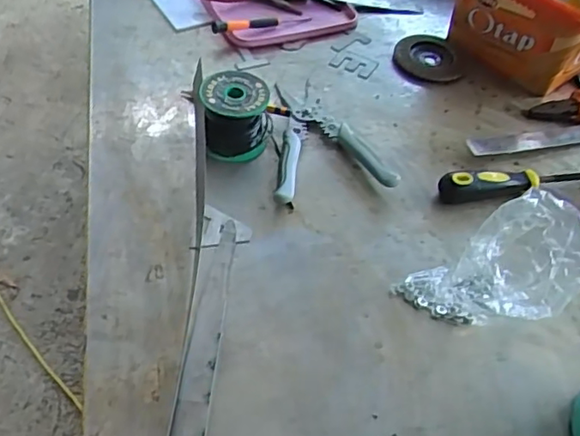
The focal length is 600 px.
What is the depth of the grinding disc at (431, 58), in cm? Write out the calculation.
Endpoints: (392, 59), (460, 59)
True span ≈ 8.9 cm
Span in pixels = 460 - 392 = 68 px
Distance = focal length * true span / span in pixels = 600 * 8.9 / 68 = 78.5 cm
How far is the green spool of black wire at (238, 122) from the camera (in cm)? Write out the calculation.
Endpoints: (236, 70), (236, 162)
True span ≈ 9.7 cm
Span in pixels = 162 - 70 = 92 px
Distance = focal length * true span / span in pixels = 600 * 9.7 / 92 = 63.3 cm
